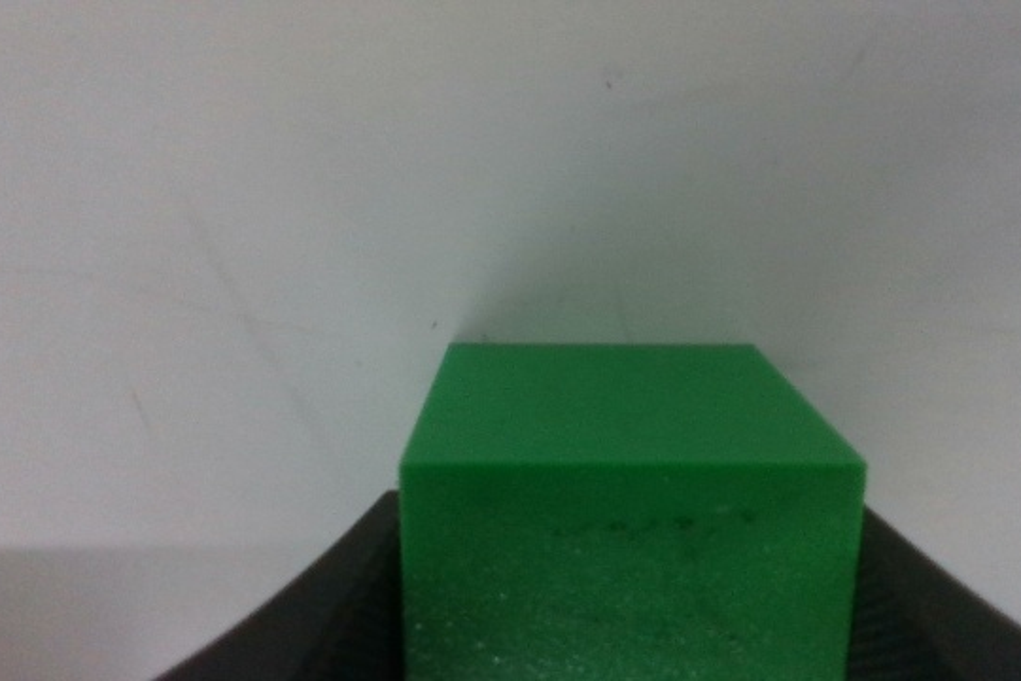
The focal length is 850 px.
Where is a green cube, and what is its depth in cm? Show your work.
Position in the image: (634, 481)
Edges: (401, 512), (861, 512)
Size in pixels = 861 - 401 = 460 px
True size ≈ 5.2 cm
Distance = focal length × true size / size in pixels = 850 × 5.2 / 460 = 9.6 cm
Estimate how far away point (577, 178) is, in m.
0.134
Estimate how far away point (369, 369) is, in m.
0.142
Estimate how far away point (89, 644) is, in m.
0.154
